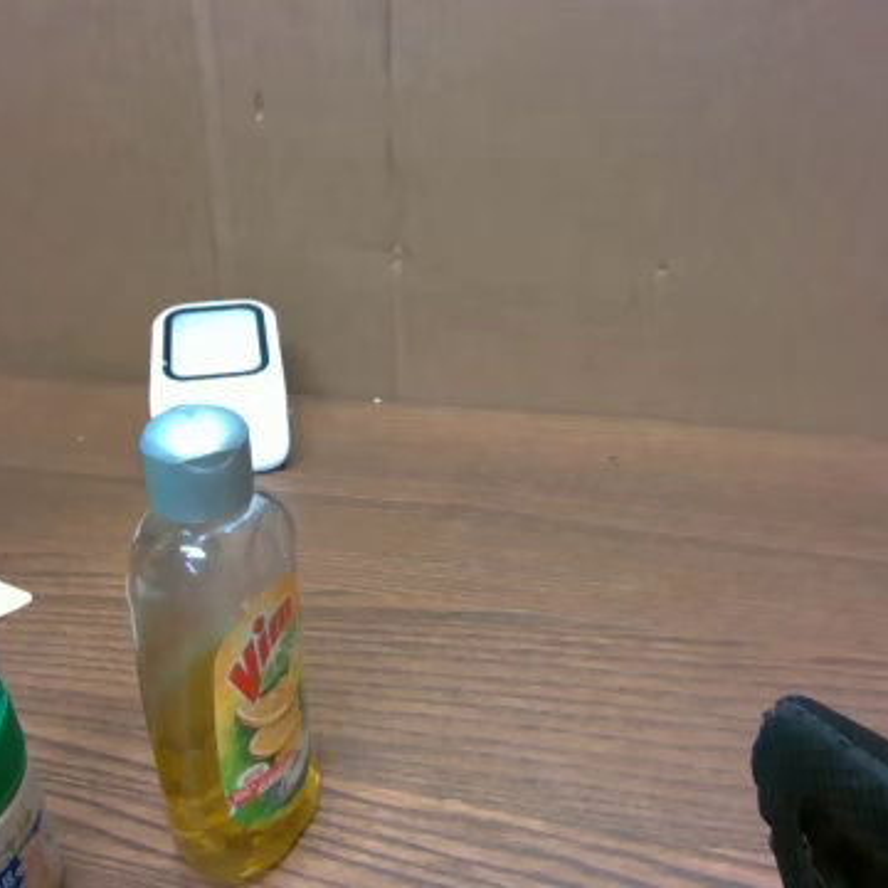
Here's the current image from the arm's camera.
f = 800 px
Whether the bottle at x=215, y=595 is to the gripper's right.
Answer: No
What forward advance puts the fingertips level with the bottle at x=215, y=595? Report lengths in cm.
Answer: Roughly 12.3 centimeters.
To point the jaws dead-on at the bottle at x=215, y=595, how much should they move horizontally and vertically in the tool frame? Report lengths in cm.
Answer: 4.8 centimeters to the left, 6.8 centimeters down.
